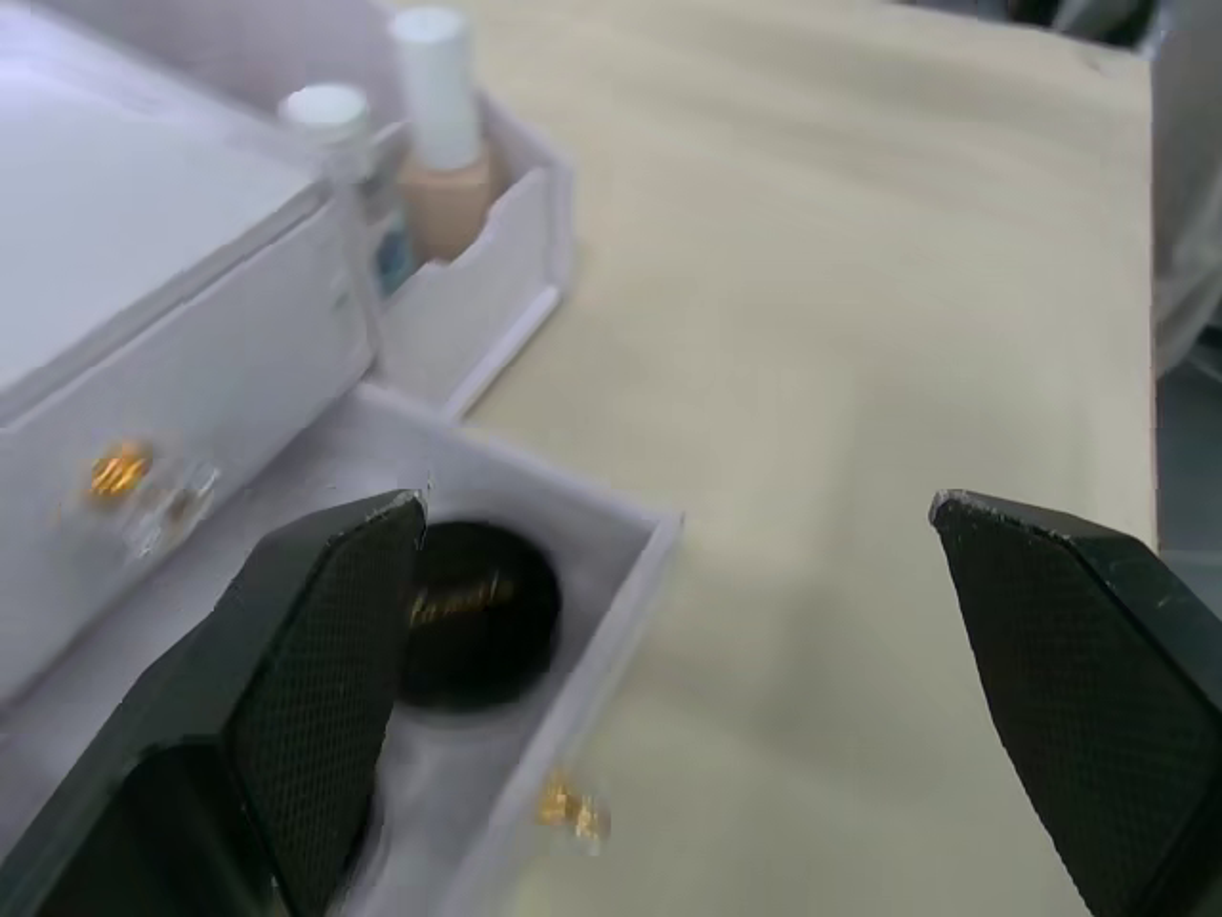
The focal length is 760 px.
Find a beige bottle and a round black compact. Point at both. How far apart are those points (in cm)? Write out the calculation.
Beige bottle: pixel (447, 176), depth ≈ 26.1 cm
Round black compact: pixel (499, 574), depth ≈ 19.6 cm
Difference in the image plane ≈ 13.0 cm
Depth difference = 26.1 - 19.6 = 6.5 cm
Distance = sqrt(difference in the image plane^2 + depth difference^2) = sqrt(13.0^2 + 6.5^2) = 14.5 cm
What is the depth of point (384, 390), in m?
0.217
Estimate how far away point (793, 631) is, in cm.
23.4
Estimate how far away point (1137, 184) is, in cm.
45.3
